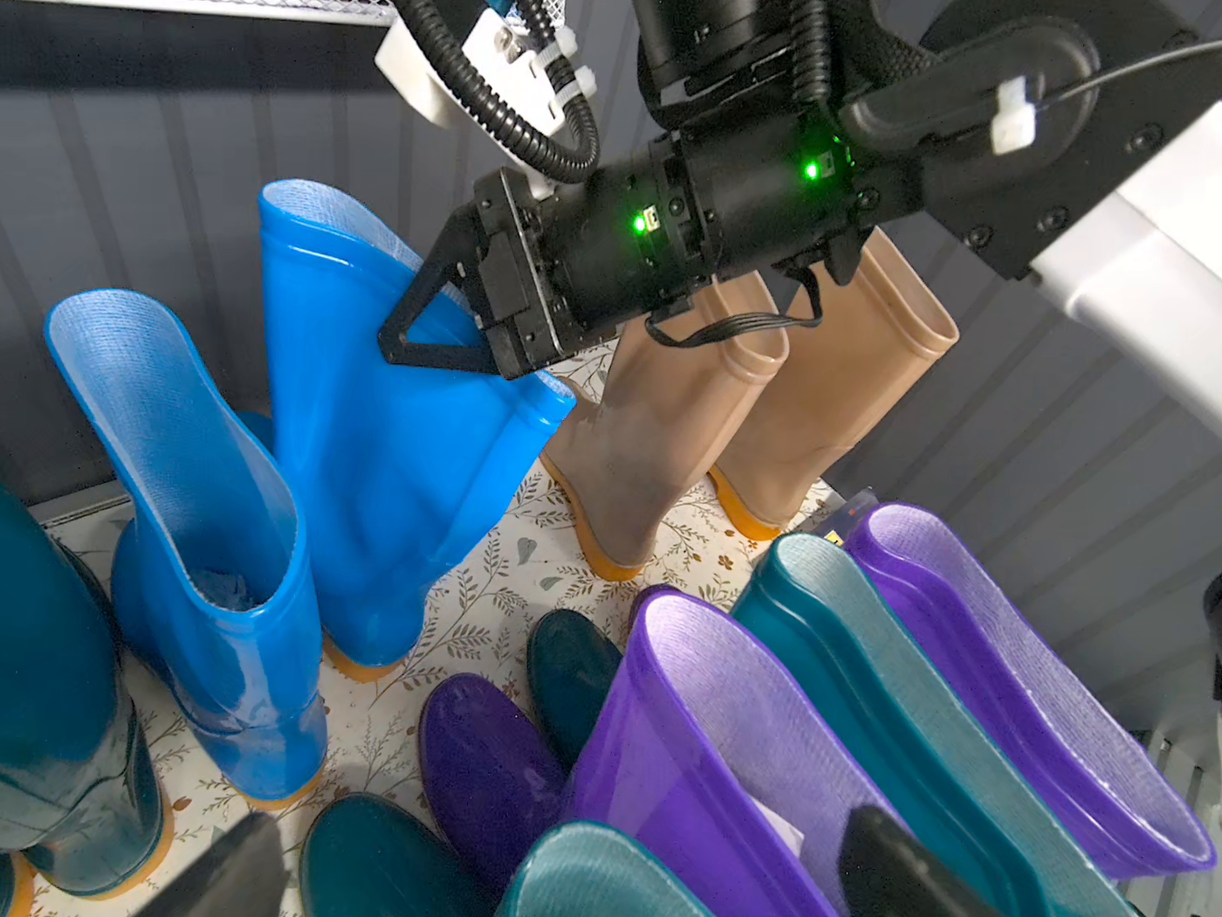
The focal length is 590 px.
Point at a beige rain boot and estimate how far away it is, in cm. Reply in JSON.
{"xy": [886, 332], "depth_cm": 44.6}
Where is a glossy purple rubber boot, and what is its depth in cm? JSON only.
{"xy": [1090, 772], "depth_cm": 21.4}
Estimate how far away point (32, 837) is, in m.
0.225
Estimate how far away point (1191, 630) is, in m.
0.549
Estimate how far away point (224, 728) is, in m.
0.301
